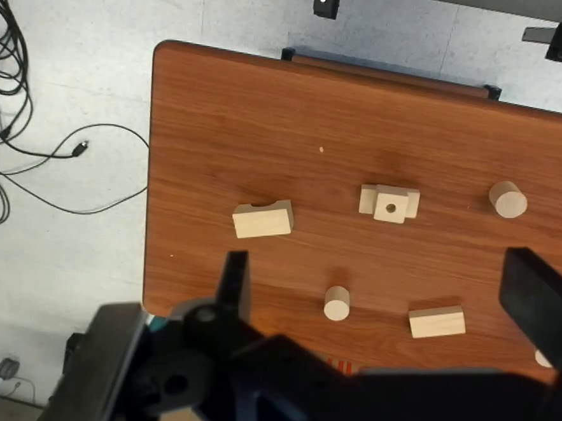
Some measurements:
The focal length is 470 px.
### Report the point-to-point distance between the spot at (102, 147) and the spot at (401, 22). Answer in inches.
around 38 in

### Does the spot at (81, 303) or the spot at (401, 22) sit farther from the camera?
the spot at (81, 303)

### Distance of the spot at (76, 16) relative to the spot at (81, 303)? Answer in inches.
around 40 in

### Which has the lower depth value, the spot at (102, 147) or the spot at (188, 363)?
the spot at (188, 363)

